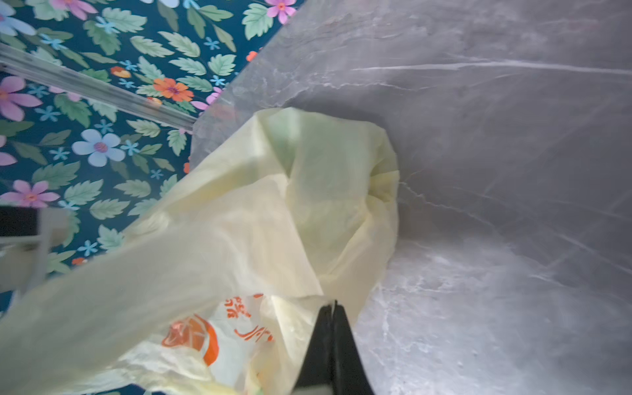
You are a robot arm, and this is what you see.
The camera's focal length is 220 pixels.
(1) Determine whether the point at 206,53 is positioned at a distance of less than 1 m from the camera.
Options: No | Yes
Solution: Yes
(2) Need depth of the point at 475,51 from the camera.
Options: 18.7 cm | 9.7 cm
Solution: 18.7 cm
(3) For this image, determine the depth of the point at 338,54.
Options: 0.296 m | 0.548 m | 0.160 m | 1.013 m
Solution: 0.296 m
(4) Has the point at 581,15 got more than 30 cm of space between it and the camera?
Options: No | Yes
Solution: No
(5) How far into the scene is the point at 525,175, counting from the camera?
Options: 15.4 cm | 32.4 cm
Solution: 15.4 cm
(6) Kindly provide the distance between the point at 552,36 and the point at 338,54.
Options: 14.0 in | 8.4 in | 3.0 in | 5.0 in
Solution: 8.4 in
